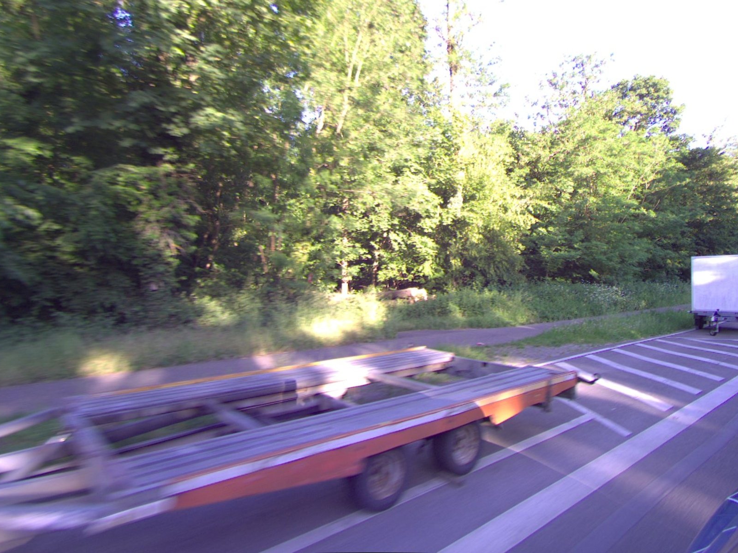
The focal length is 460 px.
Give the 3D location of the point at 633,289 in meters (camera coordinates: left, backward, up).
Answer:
(-12.13, -20.84, -0.55)

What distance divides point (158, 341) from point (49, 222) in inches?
126

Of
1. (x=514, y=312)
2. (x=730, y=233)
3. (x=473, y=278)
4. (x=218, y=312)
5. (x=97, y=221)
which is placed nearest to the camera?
(x=97, y=221)

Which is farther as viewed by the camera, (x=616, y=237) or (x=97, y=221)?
(x=616, y=237)

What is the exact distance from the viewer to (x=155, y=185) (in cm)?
971

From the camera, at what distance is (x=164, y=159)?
9.93 metres

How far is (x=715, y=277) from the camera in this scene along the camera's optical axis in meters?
12.6

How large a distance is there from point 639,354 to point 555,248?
16434 mm

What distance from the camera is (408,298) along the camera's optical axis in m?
16.9

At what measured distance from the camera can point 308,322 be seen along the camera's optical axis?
37.4 ft

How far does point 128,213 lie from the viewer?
10.3 m

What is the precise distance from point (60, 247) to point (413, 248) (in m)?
15.2

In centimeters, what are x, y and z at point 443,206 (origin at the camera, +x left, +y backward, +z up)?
(-369, -2249, 333)

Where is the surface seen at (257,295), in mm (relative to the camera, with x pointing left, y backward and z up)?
(3112, -12872, -517)

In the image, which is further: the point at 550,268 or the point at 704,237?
the point at 704,237

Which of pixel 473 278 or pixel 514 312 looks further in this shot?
pixel 473 278

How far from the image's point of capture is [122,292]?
10060 millimetres

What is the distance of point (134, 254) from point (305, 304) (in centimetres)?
384

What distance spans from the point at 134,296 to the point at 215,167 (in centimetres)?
439

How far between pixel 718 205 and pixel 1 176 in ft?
131

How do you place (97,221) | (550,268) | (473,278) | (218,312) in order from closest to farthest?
(97,221)
(218,312)
(473,278)
(550,268)

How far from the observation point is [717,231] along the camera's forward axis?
33709 mm

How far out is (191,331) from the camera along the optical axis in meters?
9.29
